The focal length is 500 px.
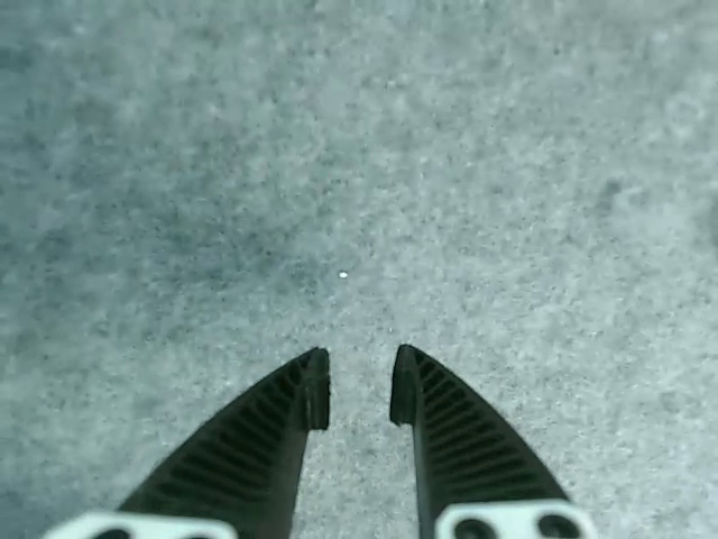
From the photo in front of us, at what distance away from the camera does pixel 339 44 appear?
134 mm

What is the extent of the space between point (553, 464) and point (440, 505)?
110 mm

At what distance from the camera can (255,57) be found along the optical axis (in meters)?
0.133

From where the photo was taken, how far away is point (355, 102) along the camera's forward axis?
5.43 inches

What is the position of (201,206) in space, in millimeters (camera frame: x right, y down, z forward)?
(-48, -18, 142)

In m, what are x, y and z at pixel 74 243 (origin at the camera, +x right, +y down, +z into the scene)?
(-0.083, -0.008, 0.141)

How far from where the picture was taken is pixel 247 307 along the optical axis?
15.1cm

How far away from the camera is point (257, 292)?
15.0 centimetres

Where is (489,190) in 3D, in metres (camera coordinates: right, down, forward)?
(0.035, -0.023, 0.148)

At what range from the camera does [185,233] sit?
0.144m

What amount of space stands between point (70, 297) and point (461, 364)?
0.388 ft

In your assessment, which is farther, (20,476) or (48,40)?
(20,476)

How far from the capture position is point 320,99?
137 millimetres

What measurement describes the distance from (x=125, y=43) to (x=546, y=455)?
178 mm

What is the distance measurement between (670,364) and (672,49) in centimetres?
9.8

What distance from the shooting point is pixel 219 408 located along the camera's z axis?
0.158 metres

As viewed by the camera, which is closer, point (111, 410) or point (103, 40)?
point (103, 40)

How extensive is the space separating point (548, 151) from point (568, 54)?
1.03 inches

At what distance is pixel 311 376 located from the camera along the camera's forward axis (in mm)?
114

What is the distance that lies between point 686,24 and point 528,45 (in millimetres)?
46
